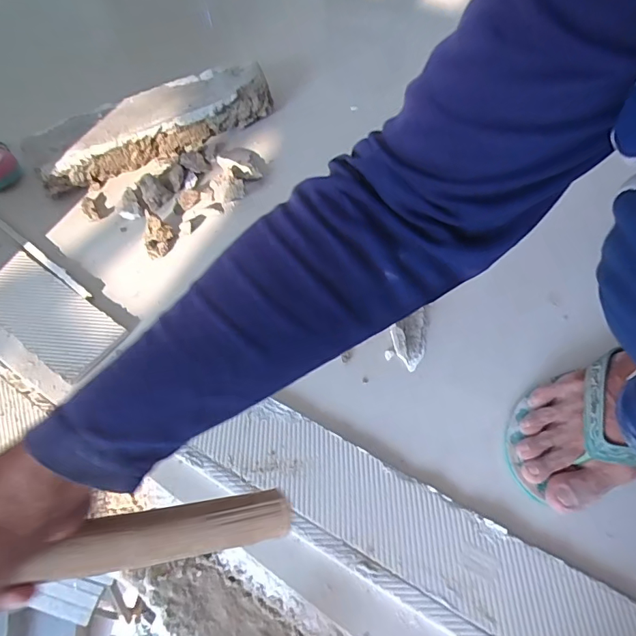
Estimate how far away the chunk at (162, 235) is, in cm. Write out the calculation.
Opposite edges: (152, 213), (152, 259)
Real span ≈ 5.8 cm
Span in pixels = 259 - 213 = 46 px
Focal length ≈ 460 px
Depth = focal length × real span / span in pixels = 460 × 5.8 / 46 = 58.0 cm
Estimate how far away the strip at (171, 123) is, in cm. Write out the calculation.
Opposite edges: (40, 170), (267, 81)
Real span ≈ 35.9 cm
Span in pixels = √((267 - 40)² + (170 - 81)²) = 244 px
Depth = focal length × real span / span in pixels = 460 × 35.9 / 244 = 67.7 cm
